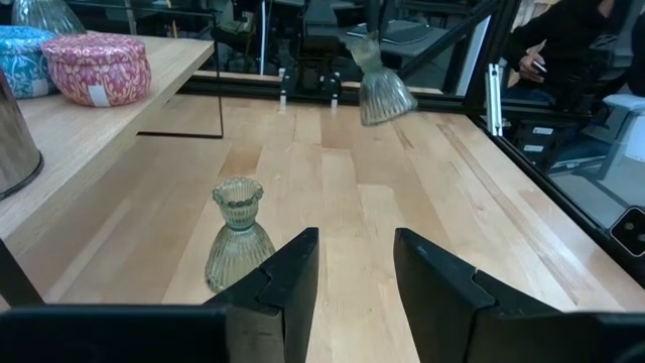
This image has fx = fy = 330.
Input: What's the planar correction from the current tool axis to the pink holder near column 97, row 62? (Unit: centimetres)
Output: You'd move 16.5 centimetres left and 5.9 centimetres up.
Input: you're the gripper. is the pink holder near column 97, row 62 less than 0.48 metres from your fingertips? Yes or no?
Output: yes
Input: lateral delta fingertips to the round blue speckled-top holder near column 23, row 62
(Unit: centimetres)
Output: 21.9 centimetres left, more or less.
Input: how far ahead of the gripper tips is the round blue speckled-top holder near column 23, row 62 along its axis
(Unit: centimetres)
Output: Looks like 14.1 centimetres.
